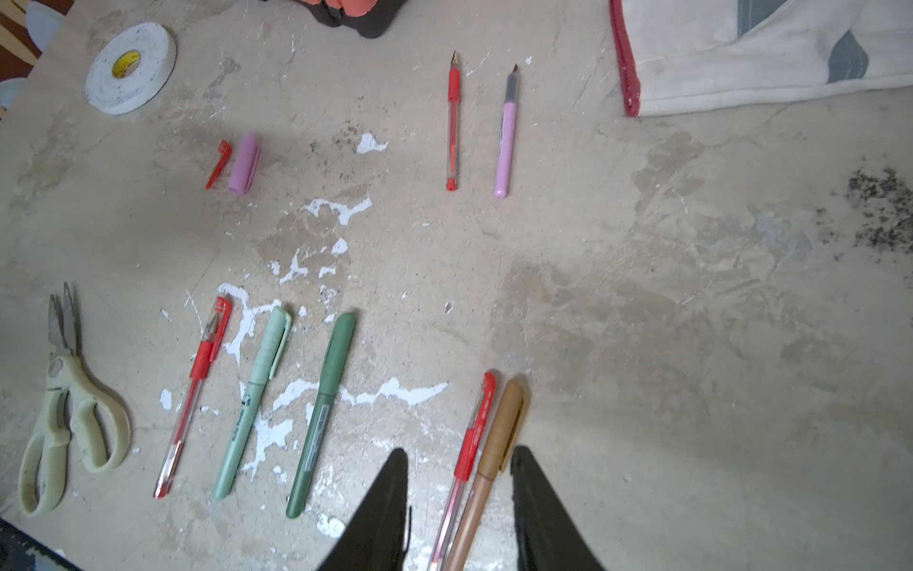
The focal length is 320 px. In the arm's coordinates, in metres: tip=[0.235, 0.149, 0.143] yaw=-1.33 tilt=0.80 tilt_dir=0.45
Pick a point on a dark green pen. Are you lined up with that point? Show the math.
Dark green pen: at (321, 410)
Where the gripper would land if lowered vertically: (492, 427)
Offset right in the picture: about -0.123 m
Offset up in the picture: about 0.009 m
Picture right, in the arm's axes = (cos(yaw), sin(yaw)) = (cos(-1.33), sin(-1.33)) = (0.238, -0.971)
Picture up, in the arm's axes = (-sin(yaw), cos(yaw)) = (0.971, 0.238)
Move = offset right * picture right + offset up * picture up = -0.123 * (0.238, -0.971) + 0.009 * (0.971, 0.238) = (-0.021, 0.122) m
Goal = tip + move = (0.235, 0.149) + (-0.021, 0.122) = (0.214, 0.271) m
Length of the move = sqrt((-0.021)^2 + 0.122^2) = 0.124 m
Lined up (within 0.02 m)? 0.124 >= 0.02, so no
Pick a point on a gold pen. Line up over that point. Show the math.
Gold pen: at (496, 440)
Where the gripper would land if lowered vertically: (492, 427)
Offset right in the picture: about 0.002 m
Offset up in the picture: about -0.008 m
Picture right, in the arm's axes = (cos(yaw), sin(yaw)) = (cos(-1.33), sin(-1.33)) = (0.238, -0.971)
Picture up, in the arm's axes = (-sin(yaw), cos(yaw)) = (0.971, 0.238)
Move = offset right * picture right + offset up * picture up = 0.002 * (0.238, -0.971) + (-0.008) * (0.971, 0.238) = (-0.007, -0.004) m
Goal = tip + move = (0.235, 0.149) + (-0.007, -0.004) = (0.228, 0.145) m
Length of the move = sqrt((-0.007)^2 + (-0.004)^2) = 0.008 m
Lined up before moving (within 0.02 m)? 0.008 < 0.02, so yes
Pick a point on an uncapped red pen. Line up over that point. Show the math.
Uncapped red pen: at (452, 124)
Where the gripper would land if lowered vertically: (492, 427)
Offset right in the picture: about -0.025 m
Offset up in the picture: about 0.231 m
Picture right, in the arm's axes = (cos(yaw), sin(yaw)) = (cos(-1.33), sin(-1.33)) = (0.238, -0.971)
Picture up, in the arm's axes = (-sin(yaw), cos(yaw)) = (0.971, 0.238)
Move = offset right * picture right + offset up * picture up = -0.025 * (0.238, -0.971) + 0.231 * (0.971, 0.238) = (0.218, 0.079) m
Goal = tip + move = (0.235, 0.149) + (0.218, 0.079) = (0.453, 0.228) m
Length of the move = sqrt(0.218^2 + 0.079^2) = 0.232 m
Lined up before moving (within 0.02 m)? 0.232 >= 0.02, so no
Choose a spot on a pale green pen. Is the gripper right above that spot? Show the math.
Pale green pen: at (252, 400)
Where the gripper would land if lowered vertically: (492, 427)
Offset right in the picture: about -0.183 m
Offset up in the picture: about 0.016 m
Picture right, in the arm's axes = (cos(yaw), sin(yaw)) = (cos(-1.33), sin(-1.33)) = (0.238, -0.971)
Picture up, in the arm's axes = (-sin(yaw), cos(yaw)) = (0.971, 0.238)
Move = offset right * picture right + offset up * picture up = -0.183 * (0.238, -0.971) + 0.016 * (0.971, 0.238) = (-0.028, 0.182) m
Goal = tip + move = (0.235, 0.149) + (-0.028, 0.182) = (0.207, 0.331) m
Length of the move = sqrt((-0.028)^2 + 0.182^2) = 0.184 m
Lined up (within 0.02 m)? 0.184 >= 0.02, so no
